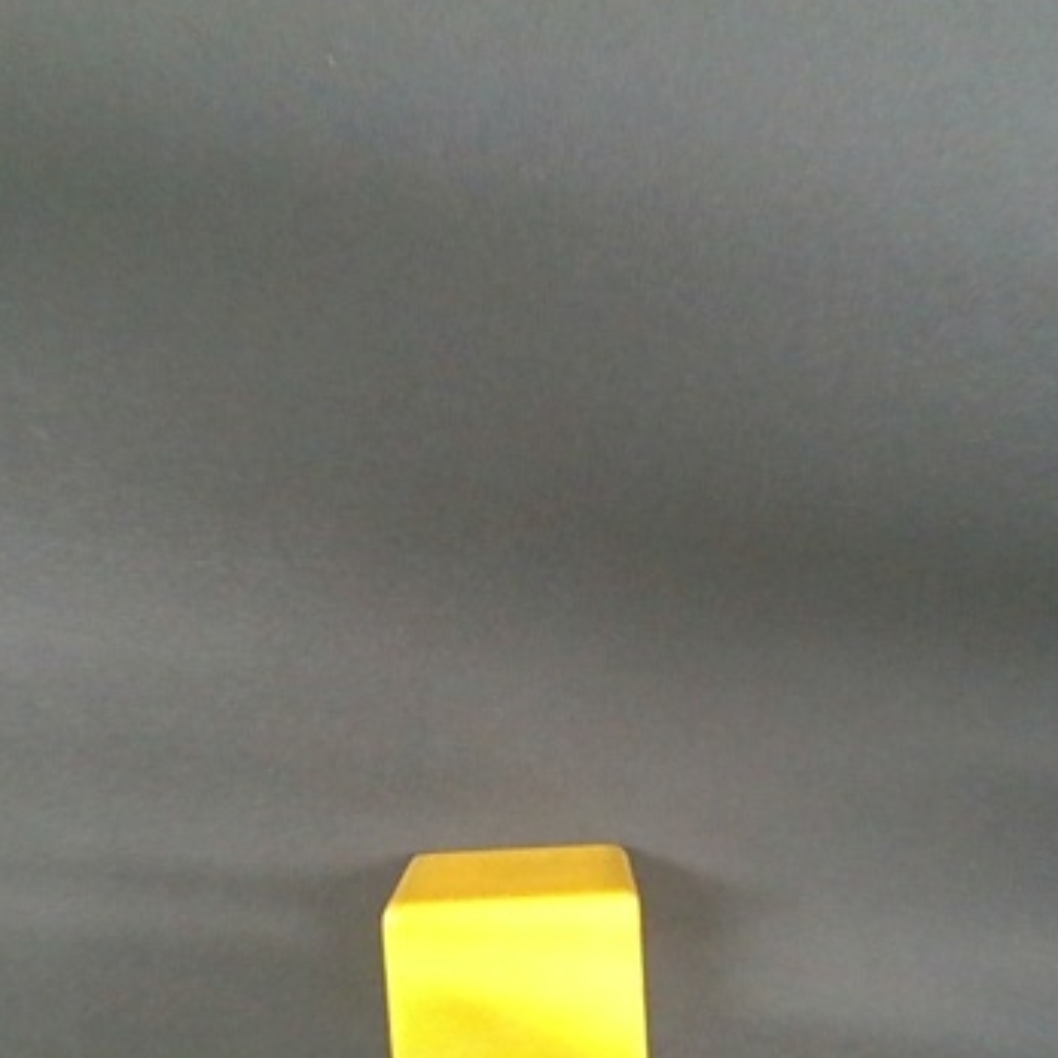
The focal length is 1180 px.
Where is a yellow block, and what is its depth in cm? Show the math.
Location: (510, 940)
Edges: (387, 1005), (643, 991)
Apparent size = √((643 − 387)² + (1005 − 991)²) = 256 px
Physical size ≈ 4.8 cm
Depth = focal length × physical size ÷ apparent size = 1180 × 4.8 ÷ 256 = 22.1 cm
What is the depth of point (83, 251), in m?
0.26
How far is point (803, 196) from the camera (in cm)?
25.6
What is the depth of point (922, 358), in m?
0.26
